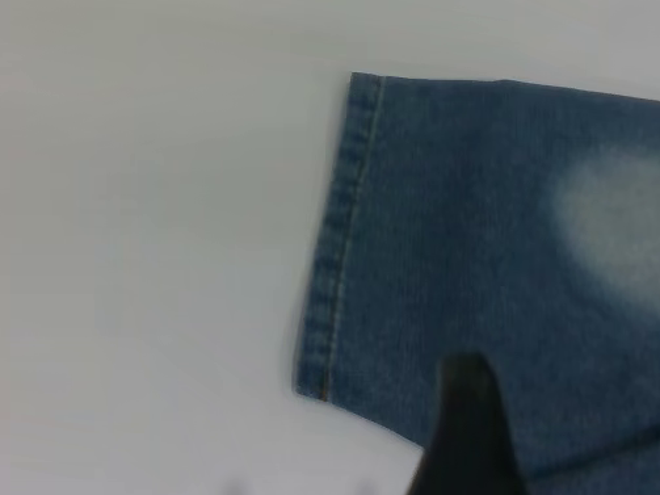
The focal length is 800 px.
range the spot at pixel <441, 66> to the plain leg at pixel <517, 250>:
0.127 m
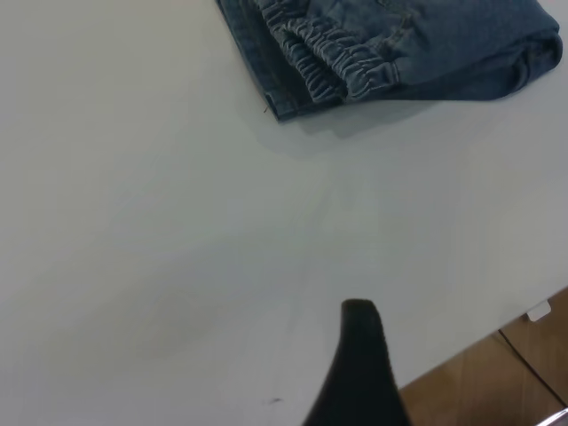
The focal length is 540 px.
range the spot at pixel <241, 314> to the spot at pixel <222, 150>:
0.147 m
